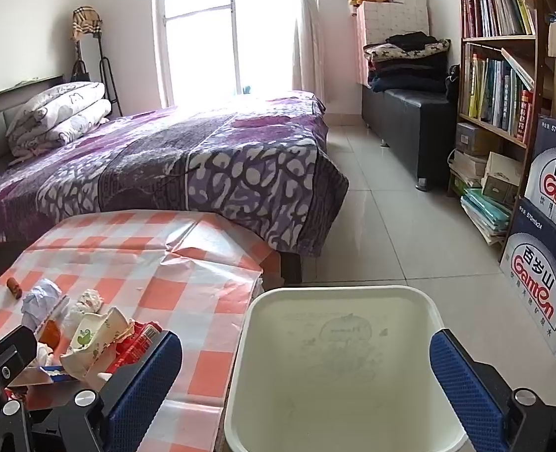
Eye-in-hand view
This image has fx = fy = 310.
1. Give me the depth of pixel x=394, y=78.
roughly 155.2 centimeters
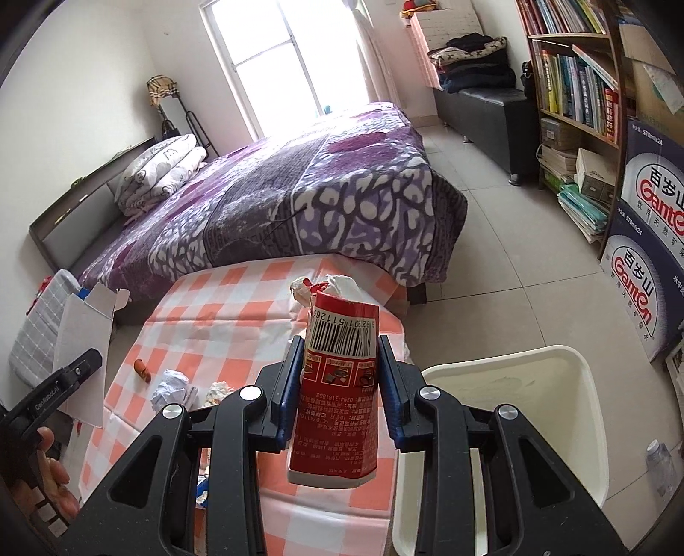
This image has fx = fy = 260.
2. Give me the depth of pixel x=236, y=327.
roughly 40.2 centimeters
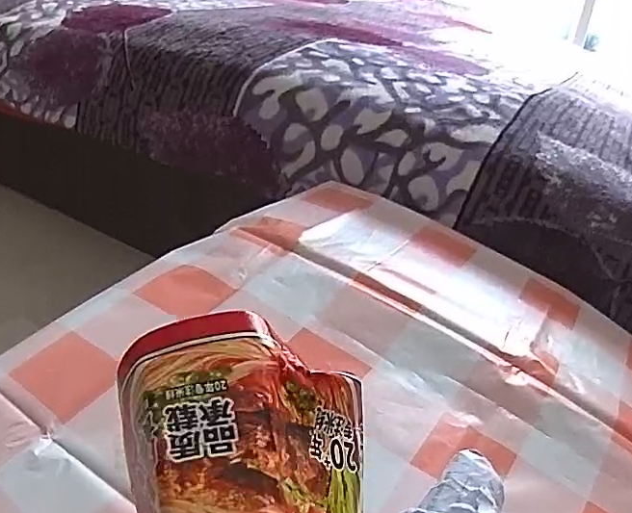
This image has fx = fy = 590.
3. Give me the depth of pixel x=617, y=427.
roughly 38.1 centimeters
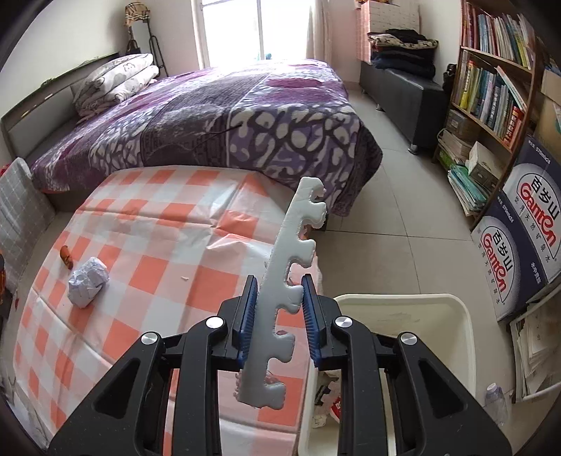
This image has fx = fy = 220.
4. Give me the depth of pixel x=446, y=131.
roughly 72.5 centimeters
